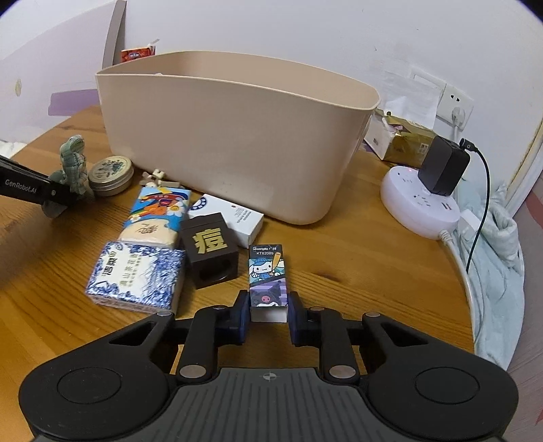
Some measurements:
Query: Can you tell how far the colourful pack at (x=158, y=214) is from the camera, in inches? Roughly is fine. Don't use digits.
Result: Seven inches.
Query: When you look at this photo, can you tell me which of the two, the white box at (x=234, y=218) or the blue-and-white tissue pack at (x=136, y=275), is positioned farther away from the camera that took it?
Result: The white box.
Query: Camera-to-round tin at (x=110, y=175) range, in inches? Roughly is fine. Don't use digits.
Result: Nine inches.
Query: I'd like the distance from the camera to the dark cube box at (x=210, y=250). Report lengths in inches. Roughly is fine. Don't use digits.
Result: Six inches.
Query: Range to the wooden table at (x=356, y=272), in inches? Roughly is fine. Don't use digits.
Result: Eight inches.
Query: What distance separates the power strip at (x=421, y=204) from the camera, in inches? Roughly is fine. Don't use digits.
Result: Ten inches.
